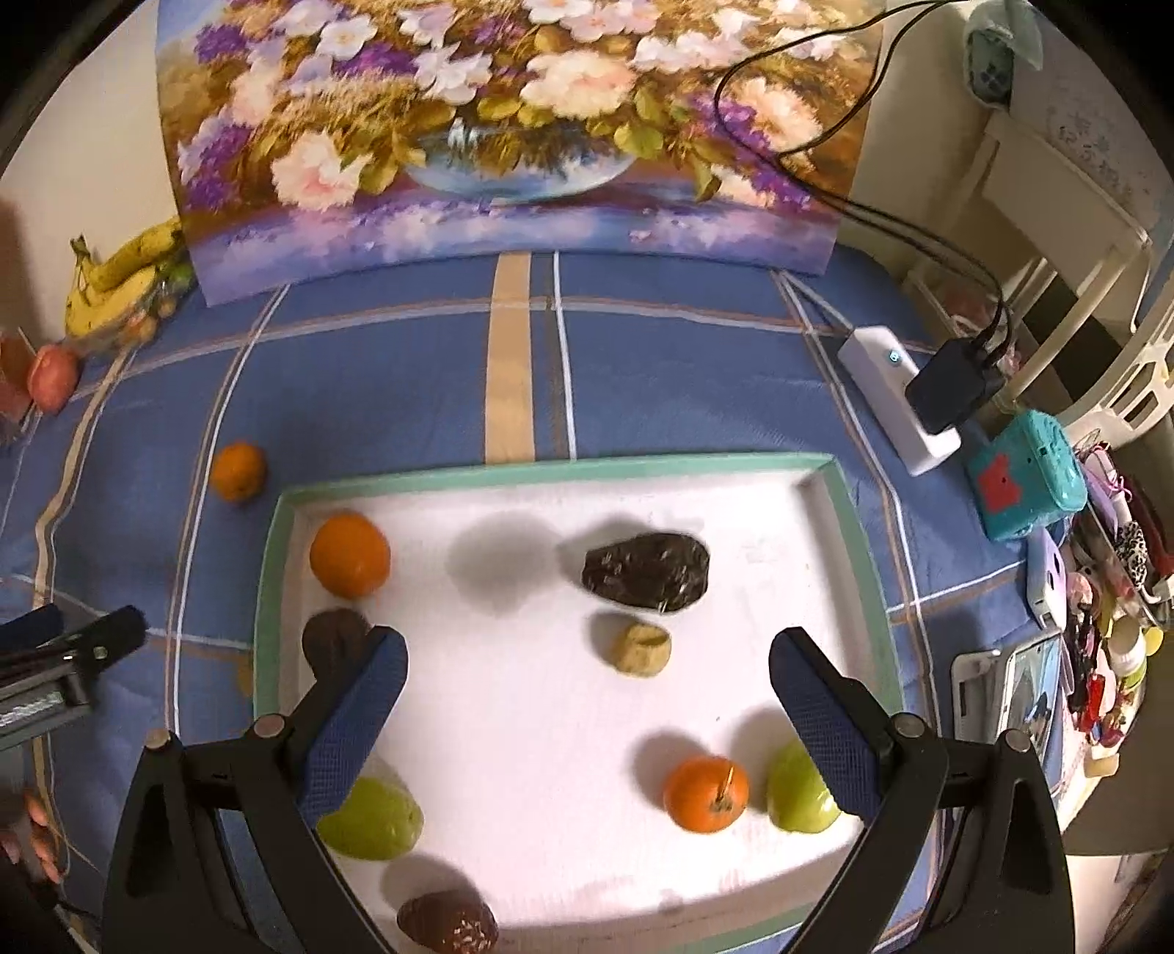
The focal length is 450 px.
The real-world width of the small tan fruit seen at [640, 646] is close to 0.024 m.
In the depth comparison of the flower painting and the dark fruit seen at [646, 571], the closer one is the dark fruit.
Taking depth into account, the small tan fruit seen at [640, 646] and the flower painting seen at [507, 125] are 0.334 m apart.
